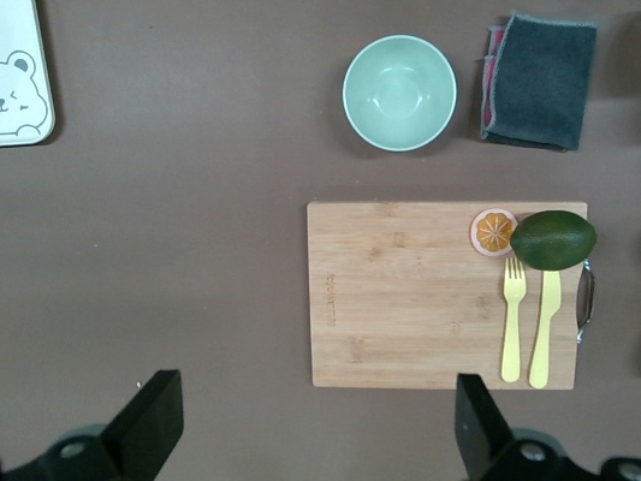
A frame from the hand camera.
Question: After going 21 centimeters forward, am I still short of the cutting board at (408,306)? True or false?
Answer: True

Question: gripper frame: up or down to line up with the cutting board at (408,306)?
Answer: Down

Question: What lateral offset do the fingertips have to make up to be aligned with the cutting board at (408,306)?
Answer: Right: 8.1 centimeters

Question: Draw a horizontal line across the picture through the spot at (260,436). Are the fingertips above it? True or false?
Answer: True

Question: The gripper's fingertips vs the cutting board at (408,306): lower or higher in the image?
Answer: Lower

